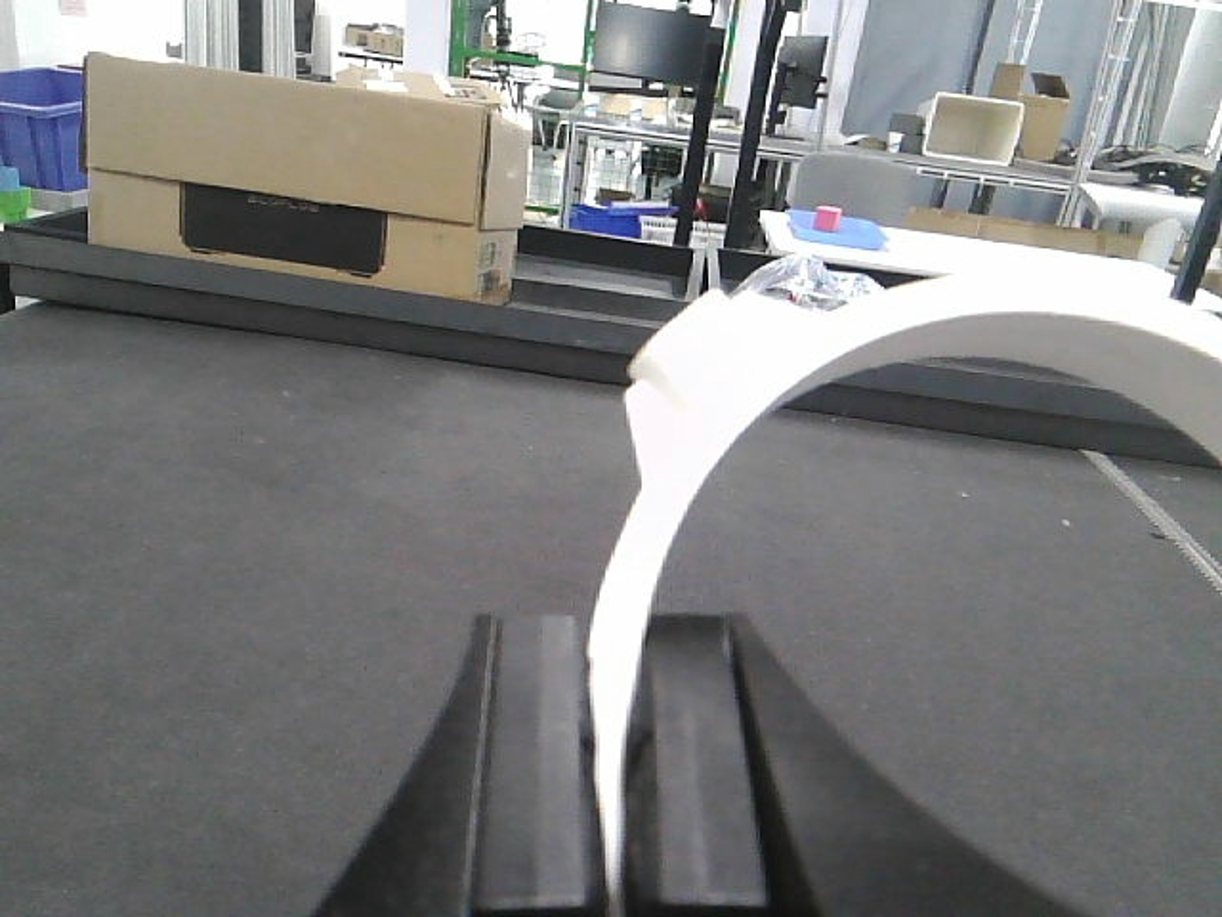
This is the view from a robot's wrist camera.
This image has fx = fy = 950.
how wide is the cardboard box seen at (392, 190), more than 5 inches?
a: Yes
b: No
a
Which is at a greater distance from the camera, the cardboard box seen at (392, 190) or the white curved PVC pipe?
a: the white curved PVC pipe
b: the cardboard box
b
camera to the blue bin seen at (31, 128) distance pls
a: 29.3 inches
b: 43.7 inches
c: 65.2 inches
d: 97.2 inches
c
